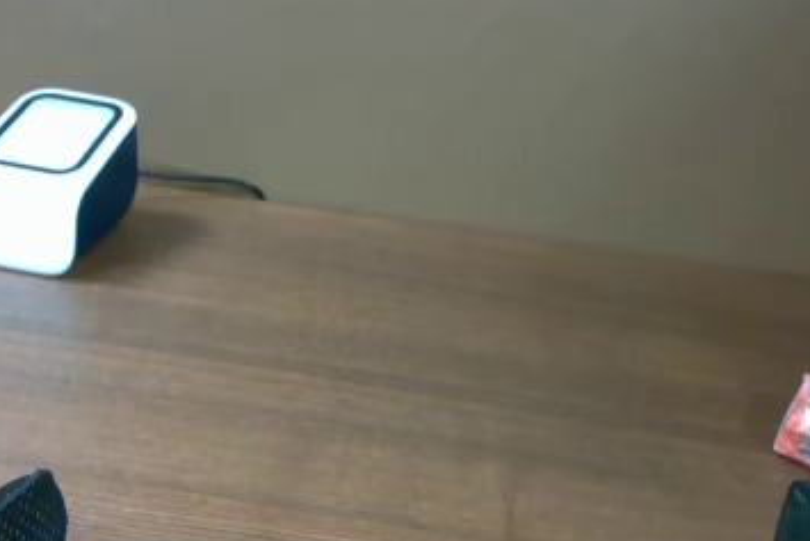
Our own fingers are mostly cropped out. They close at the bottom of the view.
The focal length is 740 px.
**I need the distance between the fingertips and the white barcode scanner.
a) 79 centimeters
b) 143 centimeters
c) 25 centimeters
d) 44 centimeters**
d

